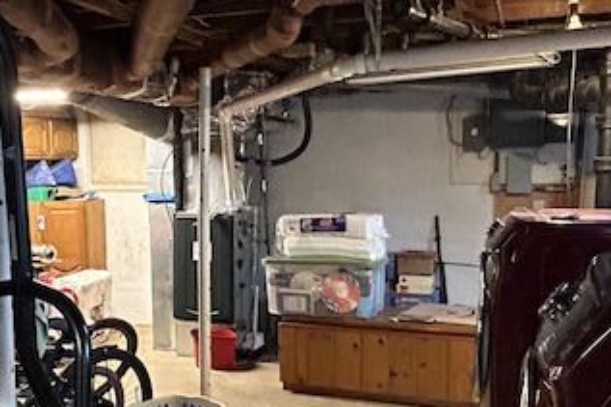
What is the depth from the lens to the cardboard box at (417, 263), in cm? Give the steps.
Opposite edges: (394, 263), (435, 263)
Actual span parallel to the image plane: about 31.1 cm
Apparent span = 435 - 394 = 41 px
Focal length: about 750 px
Distance = focal length * actual span / apparent span = 750 * 31.1 / 41 = 568.9 cm
